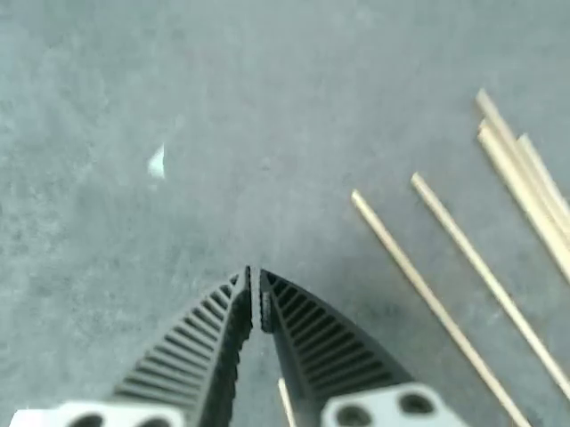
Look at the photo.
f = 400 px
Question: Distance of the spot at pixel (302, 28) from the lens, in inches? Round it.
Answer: 13

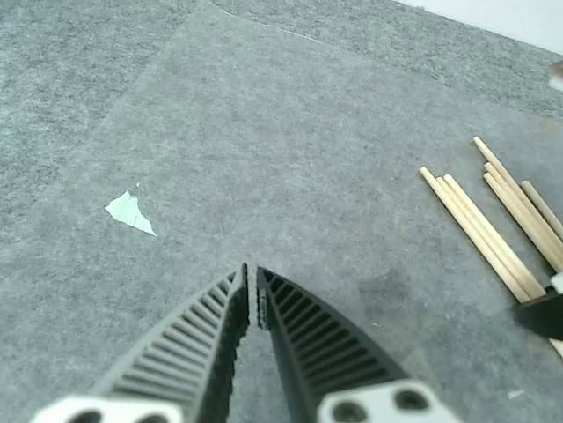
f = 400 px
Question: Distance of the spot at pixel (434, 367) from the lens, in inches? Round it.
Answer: 8

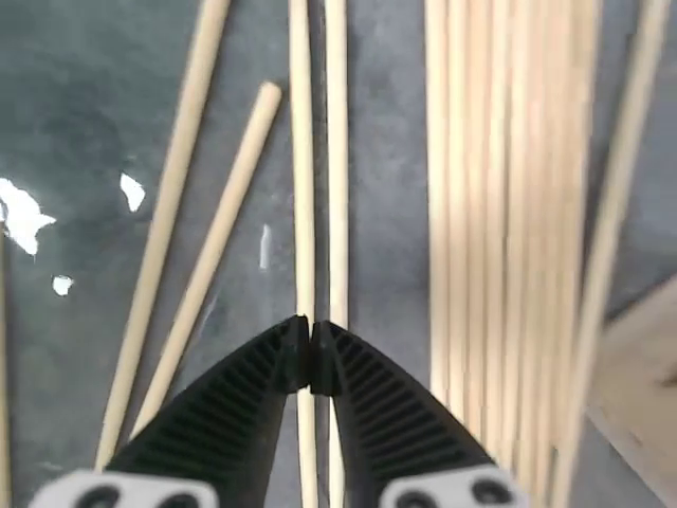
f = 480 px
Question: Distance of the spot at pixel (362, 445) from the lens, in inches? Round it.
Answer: 3

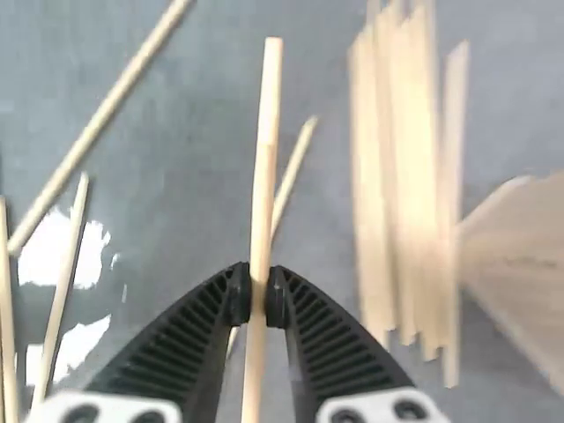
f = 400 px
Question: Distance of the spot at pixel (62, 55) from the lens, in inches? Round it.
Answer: 9

